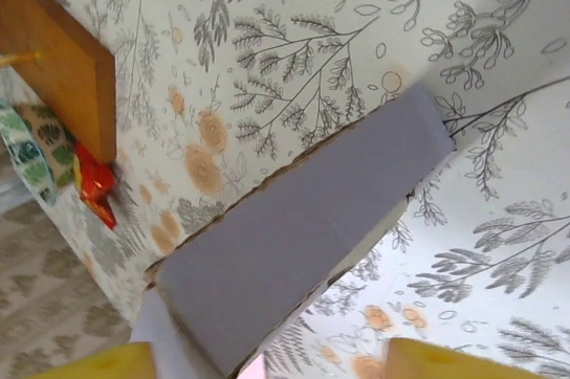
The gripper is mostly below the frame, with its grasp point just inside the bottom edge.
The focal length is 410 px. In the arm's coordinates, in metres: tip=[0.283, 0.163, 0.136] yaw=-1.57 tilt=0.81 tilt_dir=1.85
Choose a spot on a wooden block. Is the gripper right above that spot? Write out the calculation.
Wooden block: at (70, 76)
Going straight down, the gripper lands at: (485, 163)
Gap right in the picture ≈ -0.333 m
Gap up in the picture ≈ -0.034 m (as if seen from straight overhead; perspective puts the point's pixel above the landing spot)
Picture right, in the arm's axes = (cos(yaw), sin(yaw)) = (cos(-1.57), sin(-1.57)) = (0.001, -1.000)
Picture up, in the arm's axes = (-sin(yaw), cos(yaw)) = (1.000, 0.001)
Move = gap right * picture right + gap up * picture up = -0.333 * (0.001, -1.000) + (-0.034) * (1.000, 0.001) = (-0.034, 0.333) m
New position = tip + move = (0.283, 0.163) + (-0.034, 0.333) = (0.249, 0.496) m
Length of the move = sqrt((-0.034)^2 + 0.333^2) = 0.335 m
Lined up (within 0.02 m)? 0.335 >= 0.02, so no
